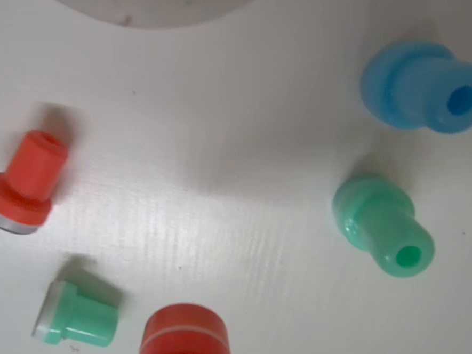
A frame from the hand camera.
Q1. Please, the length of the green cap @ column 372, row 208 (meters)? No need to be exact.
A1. Probably 0.04 meters.

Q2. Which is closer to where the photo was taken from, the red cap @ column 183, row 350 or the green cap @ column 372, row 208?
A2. Looks like the red cap.

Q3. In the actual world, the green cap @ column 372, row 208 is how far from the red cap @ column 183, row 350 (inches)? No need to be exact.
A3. approx 3 inches

